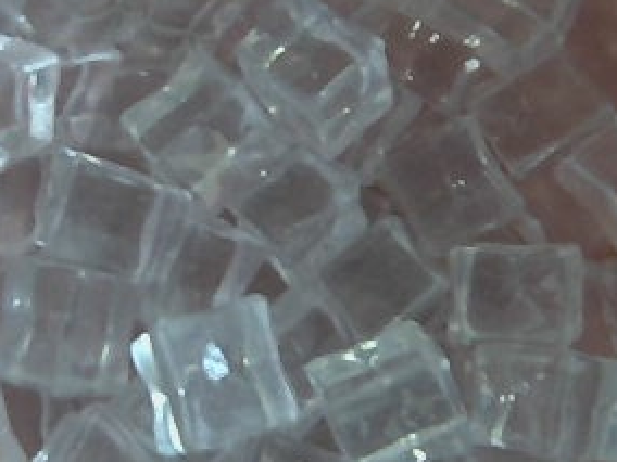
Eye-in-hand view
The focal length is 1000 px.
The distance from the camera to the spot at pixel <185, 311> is 201 millimeters.
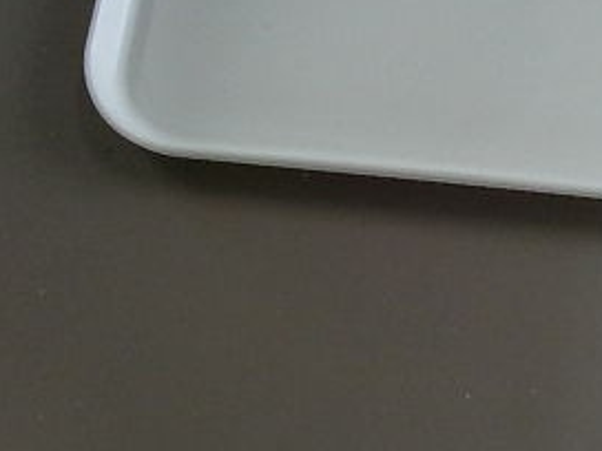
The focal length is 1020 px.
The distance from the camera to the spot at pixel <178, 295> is 323 millimeters.
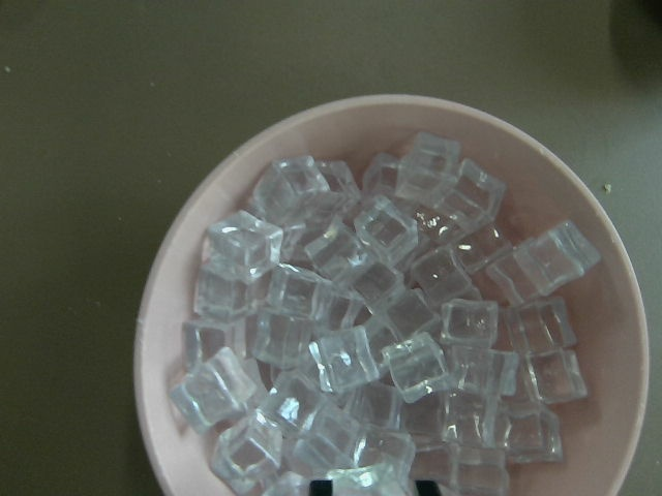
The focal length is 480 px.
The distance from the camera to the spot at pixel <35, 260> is 282 millimeters.
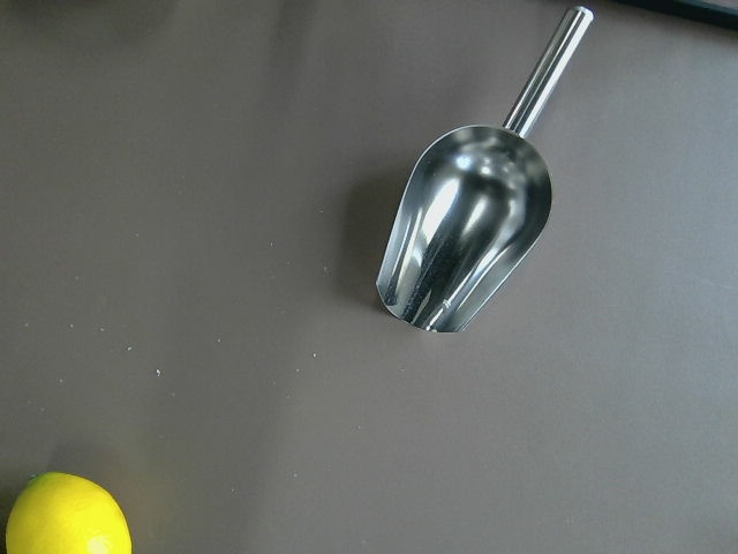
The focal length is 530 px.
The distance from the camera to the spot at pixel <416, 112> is 400 millimeters.
